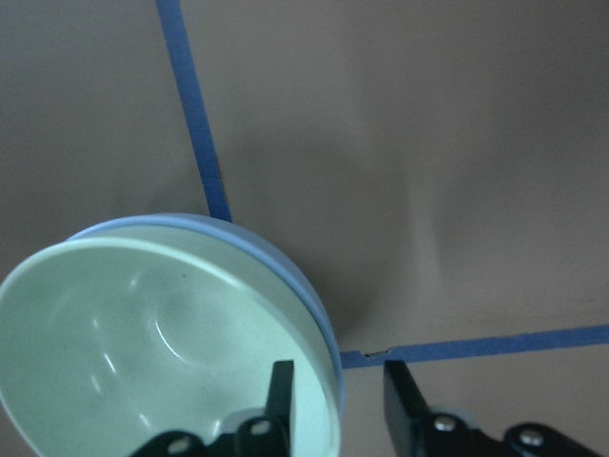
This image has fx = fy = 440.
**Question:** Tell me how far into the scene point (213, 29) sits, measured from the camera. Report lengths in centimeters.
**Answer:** Looks like 19.3 cm.

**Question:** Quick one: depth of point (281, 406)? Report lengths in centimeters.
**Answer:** The depth is 12.1 cm.

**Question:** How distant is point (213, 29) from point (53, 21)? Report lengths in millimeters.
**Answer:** I get 76 mm.

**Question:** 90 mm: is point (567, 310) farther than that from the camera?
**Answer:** yes

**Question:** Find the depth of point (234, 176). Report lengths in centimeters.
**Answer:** That's 21.1 cm.

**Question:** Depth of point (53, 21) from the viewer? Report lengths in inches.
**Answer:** Looks like 7.9 in.

